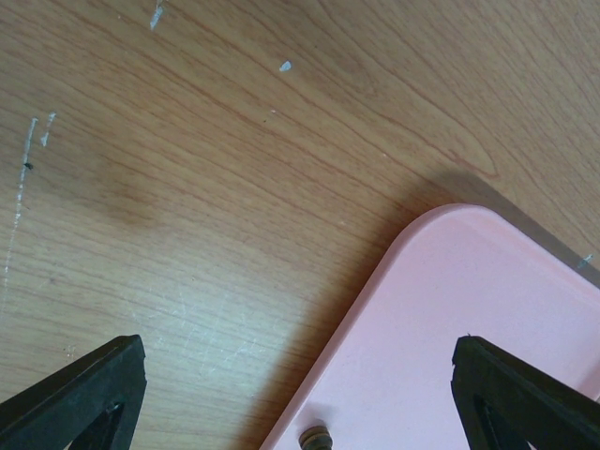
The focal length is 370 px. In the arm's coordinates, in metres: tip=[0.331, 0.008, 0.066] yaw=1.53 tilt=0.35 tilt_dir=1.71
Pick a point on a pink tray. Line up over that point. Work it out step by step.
Pink tray: at (461, 272)
Spot straight below the gripper: (252, 268)
Gap right in the picture ~ 0.102 m
Gap up in the picture ~ -0.018 m
Picture right, in the arm's axes = (cos(yaw), sin(yaw)) = (cos(1.53), sin(1.53)) = (0.041, 0.999)
Picture up, in the arm's axes = (-sin(yaw), cos(yaw)) = (-0.999, 0.041)
Move = gap right * picture right + gap up * picture up = 0.102 * (0.041, 0.999) + (-0.018) * (-0.999, 0.041) = (0.022, 0.101) m
New position = tip + move = (0.331, 0.008) + (0.022, 0.101) = (0.353, 0.109) m
Distance to move = sqrt(0.022**2 + 0.101**2) = 0.103 m
Lined up to begin with (within 0.02 m)? 0.103 >= 0.02, so no
